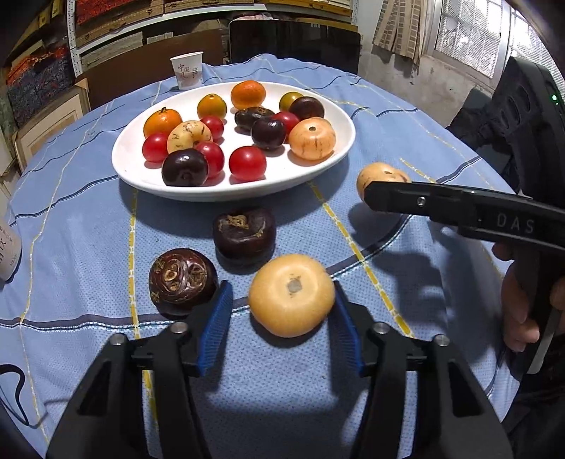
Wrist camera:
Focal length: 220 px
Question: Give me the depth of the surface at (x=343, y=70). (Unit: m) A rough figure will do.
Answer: 1.26 m or so.

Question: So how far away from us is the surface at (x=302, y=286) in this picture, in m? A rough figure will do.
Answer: Maybe 0.10 m.

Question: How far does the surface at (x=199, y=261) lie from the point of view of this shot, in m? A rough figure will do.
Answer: The depth is 0.11 m.

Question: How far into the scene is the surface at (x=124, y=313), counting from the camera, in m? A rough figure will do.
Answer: About 0.11 m from the camera.

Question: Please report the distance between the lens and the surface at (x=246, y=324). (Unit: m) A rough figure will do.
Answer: I'd say 0.11 m.

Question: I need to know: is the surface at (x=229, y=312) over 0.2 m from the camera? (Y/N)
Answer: N

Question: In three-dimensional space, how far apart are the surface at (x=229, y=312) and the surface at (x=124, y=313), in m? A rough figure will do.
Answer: The distance is about 0.07 m.

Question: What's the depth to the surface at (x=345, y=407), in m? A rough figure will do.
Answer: Its depth is about 0.08 m.

